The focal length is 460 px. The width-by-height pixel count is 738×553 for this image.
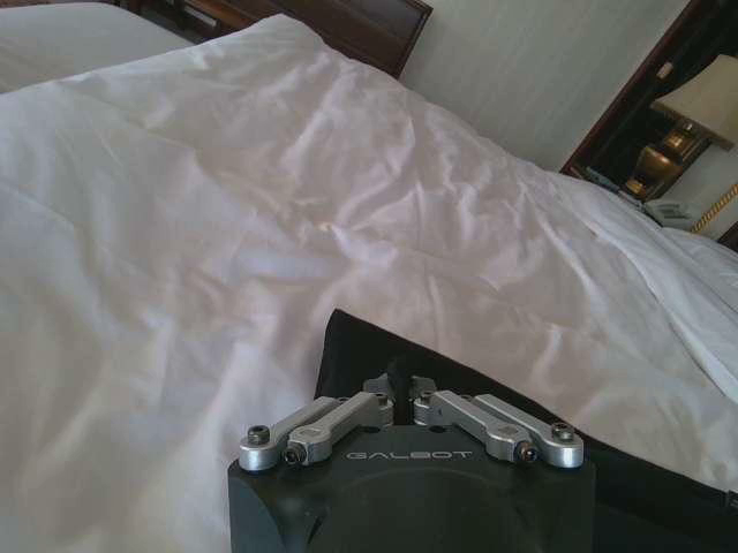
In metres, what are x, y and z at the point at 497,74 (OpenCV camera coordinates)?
(0.936, -1.536, 3.337)

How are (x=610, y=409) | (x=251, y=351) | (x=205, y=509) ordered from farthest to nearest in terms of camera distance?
(x=610, y=409) > (x=251, y=351) > (x=205, y=509)

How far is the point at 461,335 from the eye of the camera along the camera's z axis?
477 mm

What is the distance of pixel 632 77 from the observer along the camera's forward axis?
3264 mm

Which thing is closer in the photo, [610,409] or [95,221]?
[95,221]

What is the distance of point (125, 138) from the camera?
0.432 metres

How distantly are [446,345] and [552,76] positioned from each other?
3.524 metres

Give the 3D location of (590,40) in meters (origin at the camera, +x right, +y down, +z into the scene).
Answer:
(1.560, -1.712, 3.193)

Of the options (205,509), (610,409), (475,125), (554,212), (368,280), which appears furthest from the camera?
(475,125)

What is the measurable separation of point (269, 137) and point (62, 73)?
58.0cm

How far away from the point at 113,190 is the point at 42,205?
2.48 inches

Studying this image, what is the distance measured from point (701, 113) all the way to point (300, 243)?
7.995 ft

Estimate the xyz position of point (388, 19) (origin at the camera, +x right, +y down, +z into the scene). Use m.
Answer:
(0.105, -1.595, 2.735)

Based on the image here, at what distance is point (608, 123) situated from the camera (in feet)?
11.083

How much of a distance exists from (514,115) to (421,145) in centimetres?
281.0

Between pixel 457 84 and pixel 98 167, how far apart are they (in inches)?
134.64

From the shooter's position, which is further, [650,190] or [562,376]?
[650,190]

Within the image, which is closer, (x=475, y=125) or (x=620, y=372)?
(x=620, y=372)

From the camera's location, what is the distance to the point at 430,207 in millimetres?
733

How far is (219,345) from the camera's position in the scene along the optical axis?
0.330m

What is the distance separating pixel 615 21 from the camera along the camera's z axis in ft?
10.246

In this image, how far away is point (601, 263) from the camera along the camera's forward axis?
981mm

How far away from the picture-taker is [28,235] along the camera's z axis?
0.302 meters
